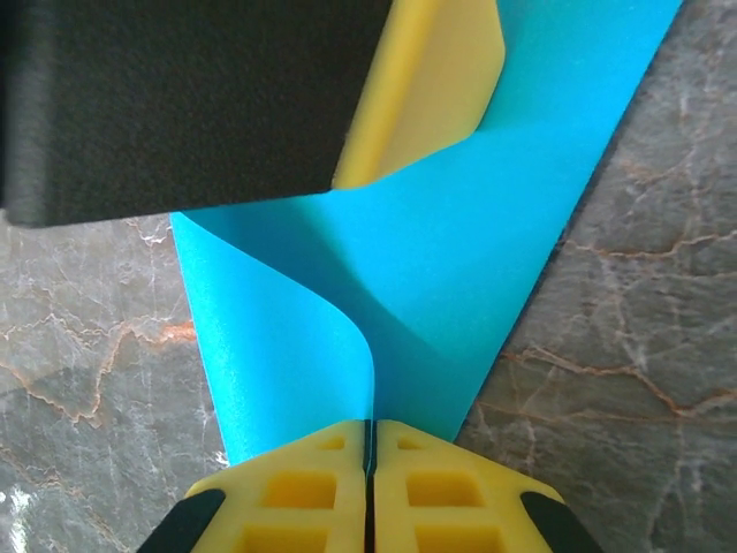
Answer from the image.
Question: Please report the distance between the lens and point column 88, row 294.
Answer: approx. 163 millimeters

Question: Checking: how far is point column 181, row 35 from point column 219, row 309?
Answer: approx. 82 millimeters

Question: Relative to the camera, is point column 219, row 309 nearer than point column 453, row 334?
Answer: no

Question: Which sits further from the lens, point column 111, row 498 or point column 450, row 141?
Answer: point column 111, row 498

Question: Tell me the distance from the camera to point column 181, row 35.
Answer: approx. 42 millimeters

Question: Determine whether point column 523, row 62 is located at a distance greater than 60 millimeters from the camera.
Answer: yes

